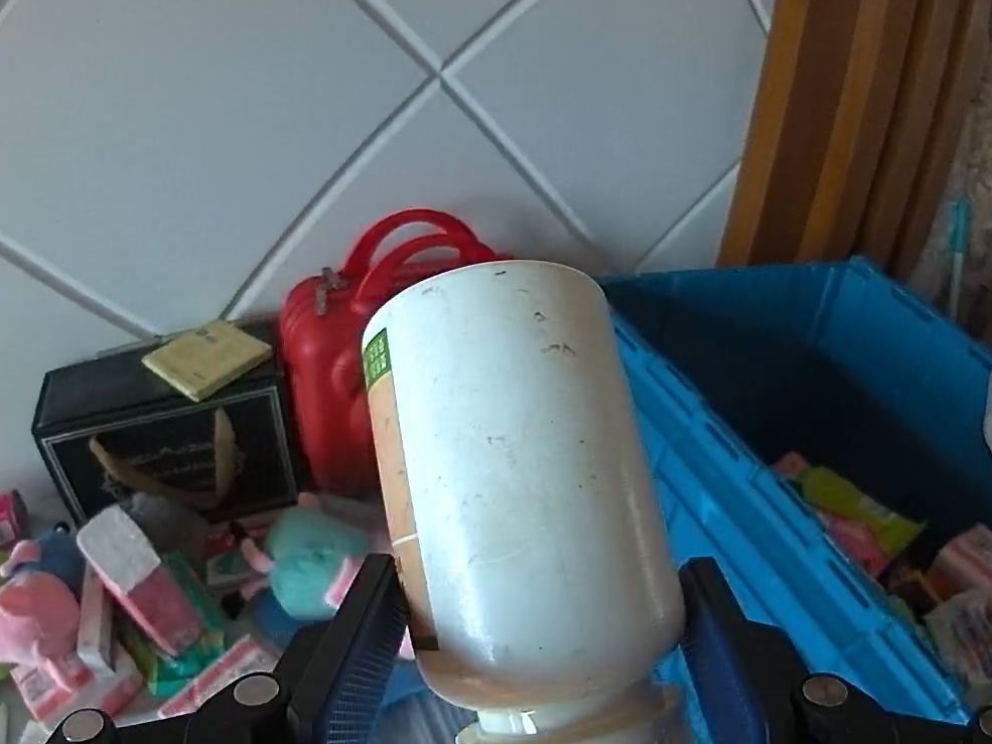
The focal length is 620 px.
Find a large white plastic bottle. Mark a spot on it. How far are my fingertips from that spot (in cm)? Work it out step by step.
Where the fingertips would meet: pixel (543, 569), depth ~ 13.1 cm
Large white plastic bottle: pixel (524, 516), depth ~ 9.3 cm
Ahead = object depth - fingertip depth = 9.3 - 13.1 = -3.8 cm
Right of the fingertips ~ -0.3 cm
Down from the fingertips ~ -1.8 cm
Straight-line distance = sqrt(ahead**2 + right**2 + down**2) = sqrt((-3.8)**2 + (-0.3)**2 + (-1.8)**2) = 4.2 cm
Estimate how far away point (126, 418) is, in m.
0.503
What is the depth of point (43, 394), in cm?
49.9
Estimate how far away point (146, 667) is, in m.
0.453
